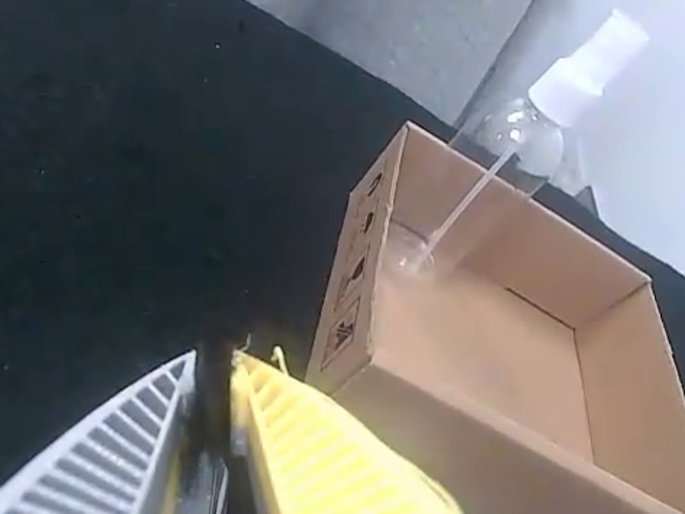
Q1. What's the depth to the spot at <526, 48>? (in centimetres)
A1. About 60.1cm

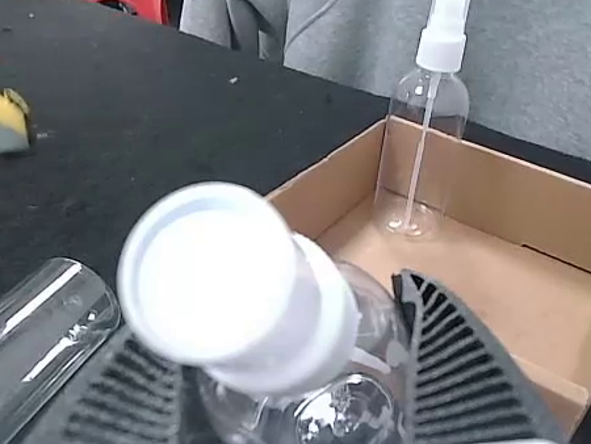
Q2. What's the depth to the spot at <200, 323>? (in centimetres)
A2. About 7.5cm

